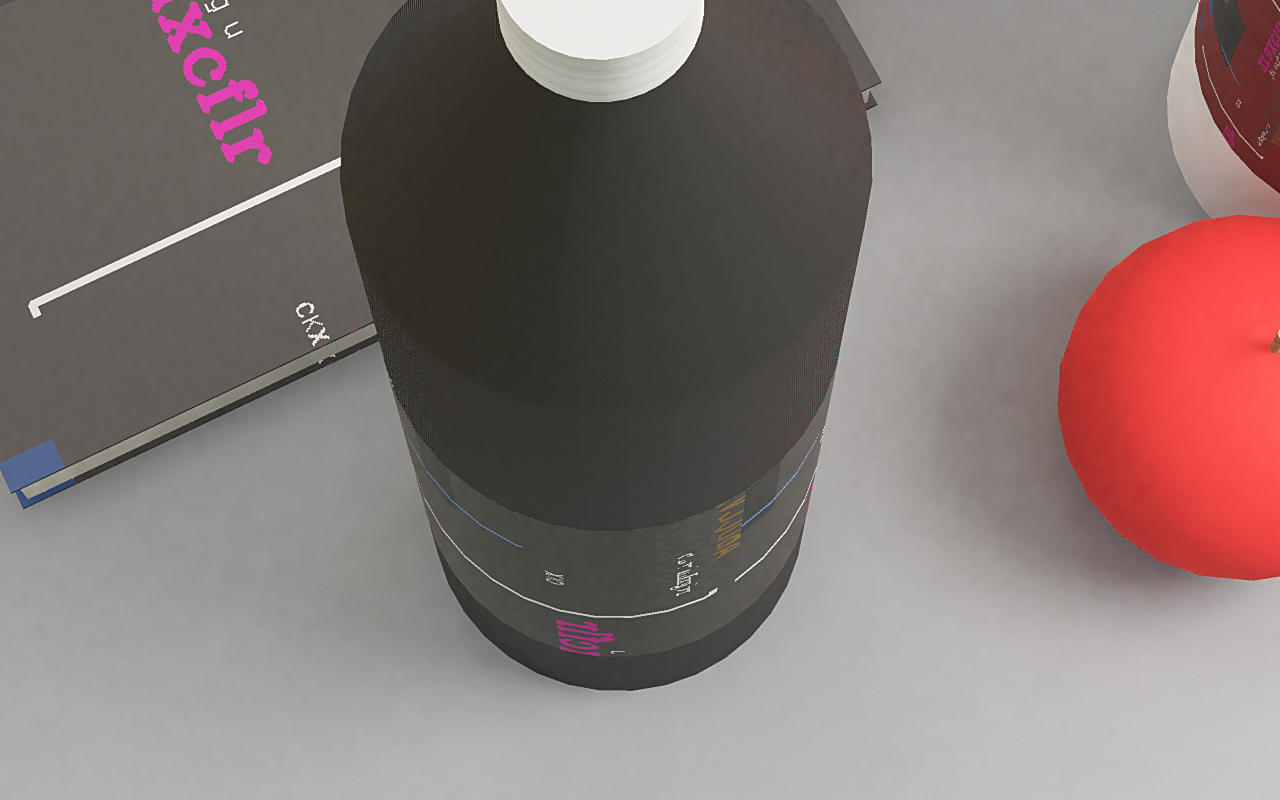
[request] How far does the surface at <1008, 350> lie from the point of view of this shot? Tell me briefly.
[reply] The surface at <1008, 350> sits about 74.5 centimetres away.
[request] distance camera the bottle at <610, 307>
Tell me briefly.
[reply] The bottle at <610, 307> sits about 48.2 centimetres away.
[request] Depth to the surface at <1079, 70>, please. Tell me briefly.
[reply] 76.6 centimetres, roughly.
